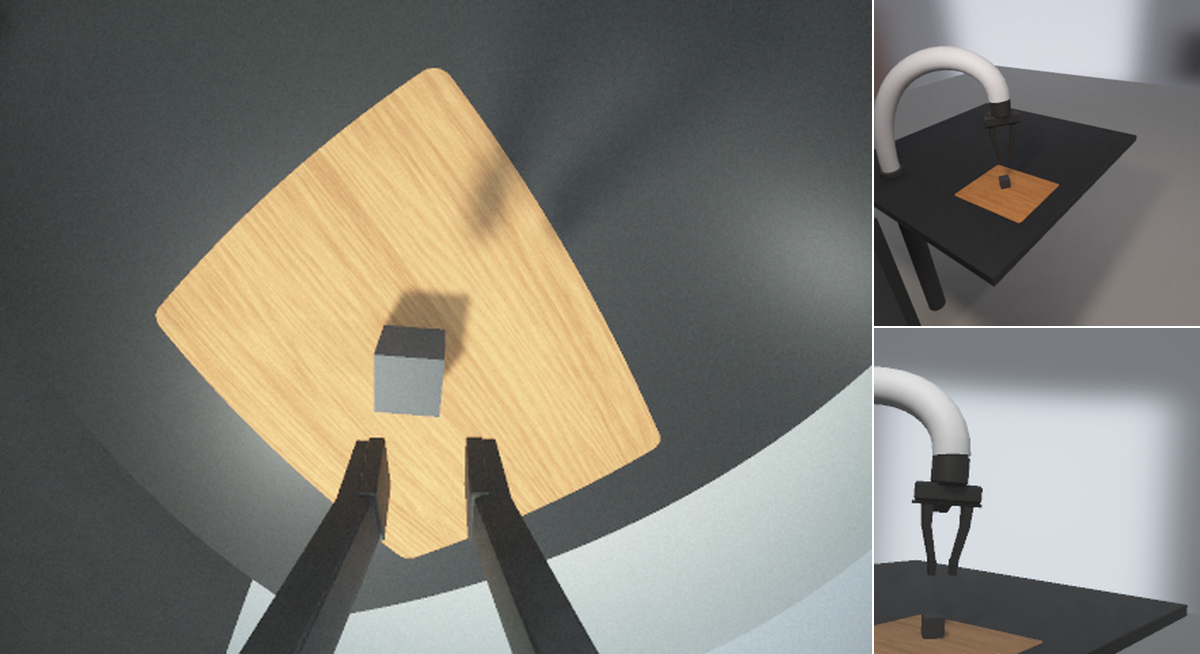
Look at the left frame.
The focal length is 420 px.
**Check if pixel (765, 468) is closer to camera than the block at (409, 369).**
no

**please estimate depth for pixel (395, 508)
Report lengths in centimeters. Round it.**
30 centimeters

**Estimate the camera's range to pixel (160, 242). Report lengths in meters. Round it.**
0.22 meters

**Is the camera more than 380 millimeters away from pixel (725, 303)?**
no

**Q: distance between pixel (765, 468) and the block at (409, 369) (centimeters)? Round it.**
202 centimeters

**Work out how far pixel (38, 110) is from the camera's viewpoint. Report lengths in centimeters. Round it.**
17 centimeters

